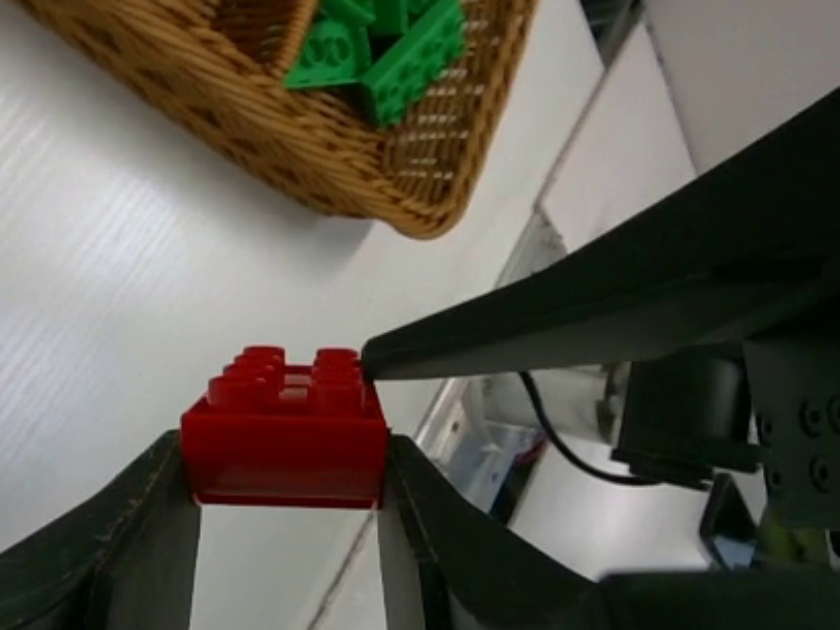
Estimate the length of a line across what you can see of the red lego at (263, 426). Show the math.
Real size ≈ 3.2 cm
Endpoints: (182, 424), (387, 430)
Apparent size = √((387 − 182)² + (430 − 424)²) = 205 px
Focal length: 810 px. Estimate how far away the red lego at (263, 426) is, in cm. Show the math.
Depth = focal length × real size / apparent size = 810 × 3.2 / 205 = 12.6 cm
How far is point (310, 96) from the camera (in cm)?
37.3
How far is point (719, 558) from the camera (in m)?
0.830
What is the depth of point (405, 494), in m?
0.109
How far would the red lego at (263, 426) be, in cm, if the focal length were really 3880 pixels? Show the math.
Depth = focal length × real size / apparent size = 3880 × 3.2 / 205 = 60.6 cm
